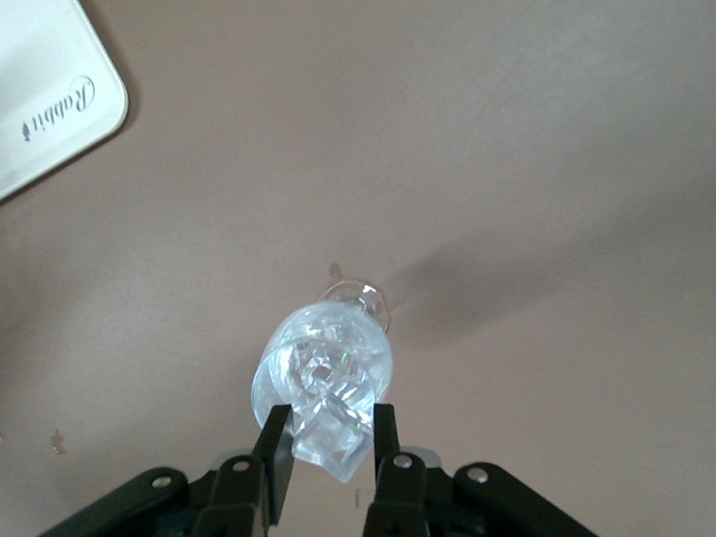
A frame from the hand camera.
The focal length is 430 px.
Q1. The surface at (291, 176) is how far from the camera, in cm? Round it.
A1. Roughly 40 centimetres

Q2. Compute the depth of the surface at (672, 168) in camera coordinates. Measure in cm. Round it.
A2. Roughly 37 centimetres

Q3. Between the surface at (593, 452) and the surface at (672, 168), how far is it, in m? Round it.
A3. Roughly 0.27 metres

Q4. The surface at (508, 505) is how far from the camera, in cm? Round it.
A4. Roughly 10 centimetres

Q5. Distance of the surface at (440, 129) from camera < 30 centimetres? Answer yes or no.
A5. No

